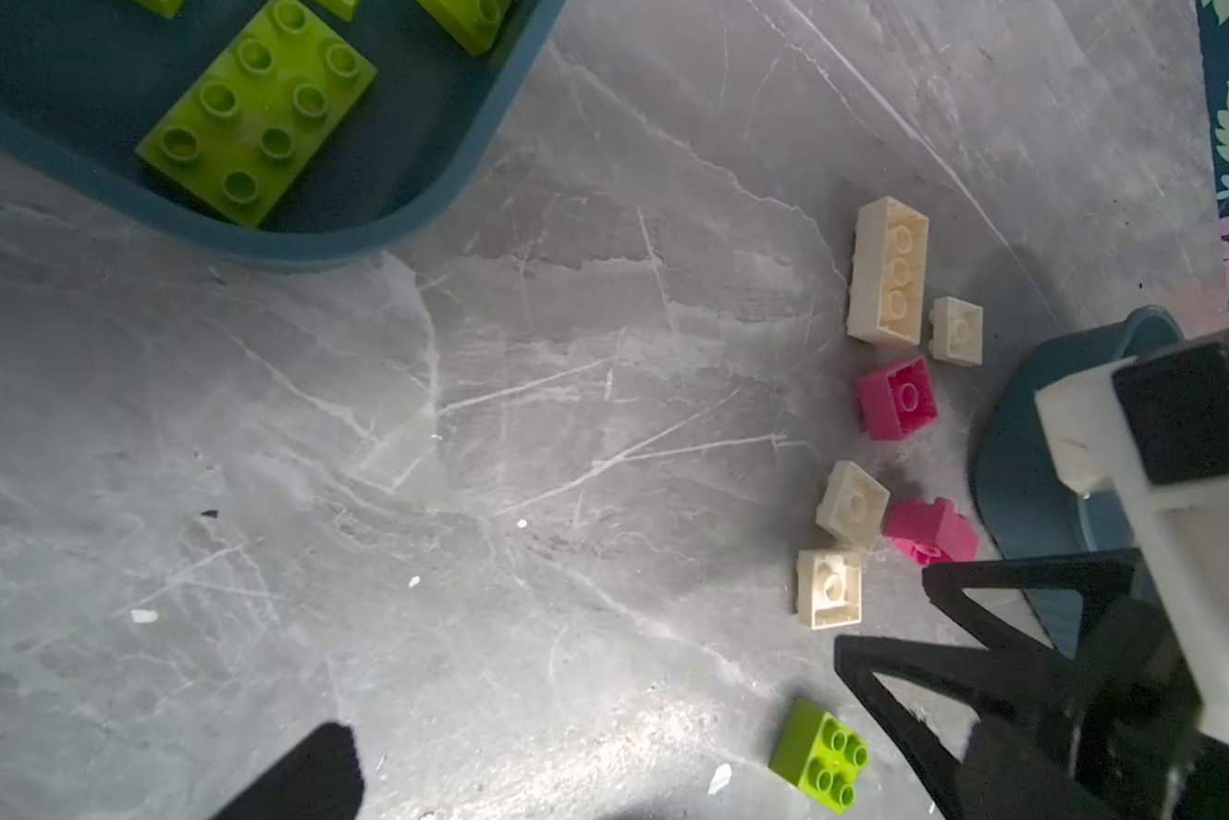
- If the green lego at pixel 280,87 stays put, which way does the small green brick at pixel 823,754 go to reach it, right or left? Format: JSON
- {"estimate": "left"}
- Which way does the green lego at pixel 280,87 need to move relative to the camera to reach the small green brick at pixel 823,754, farther or closer? Format: JSON
- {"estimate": "farther"}
- Take the small green brick at pixel 823,754 as the reference point: in the frame, is the green lego at pixel 280,87 up or down from it? Format: JSON
- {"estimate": "up"}
- Is the measured width of the small green brick at pixel 823,754 above 1 inch? Format: JSON
- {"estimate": true}
